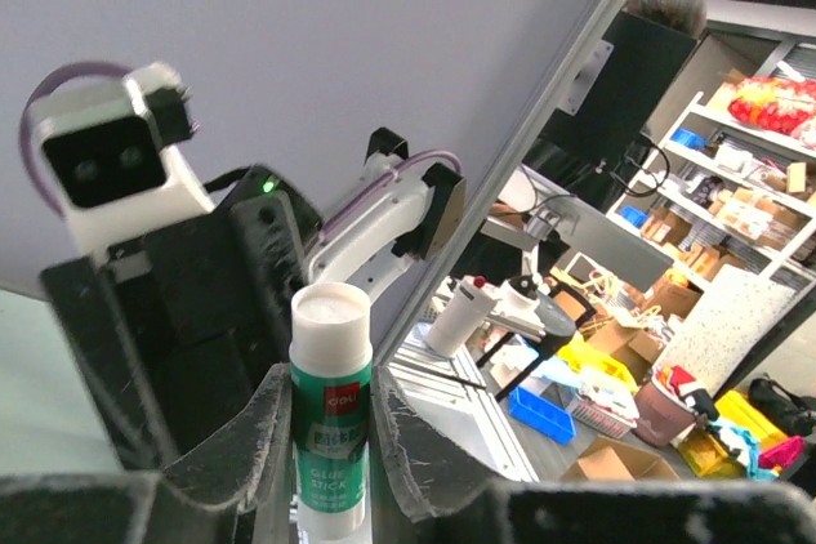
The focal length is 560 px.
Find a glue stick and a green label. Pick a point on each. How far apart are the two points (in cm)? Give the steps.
Glue stick: pixel (329, 348), depth ~ 12.9 cm
Green label: pixel (329, 398), depth ~ 13.3 cm
Offset in the image plane ~ 1.2 cm
Depth offset = 13.3 - 12.9 = 0.4 cm
Total distance = sqrt(offset in the image plane**2 + depth offset**2) = sqrt(1.2**2 + 0.4**2) = 1.3 cm
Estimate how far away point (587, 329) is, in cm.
345.2
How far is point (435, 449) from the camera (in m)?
0.089
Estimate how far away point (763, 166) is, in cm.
347.3
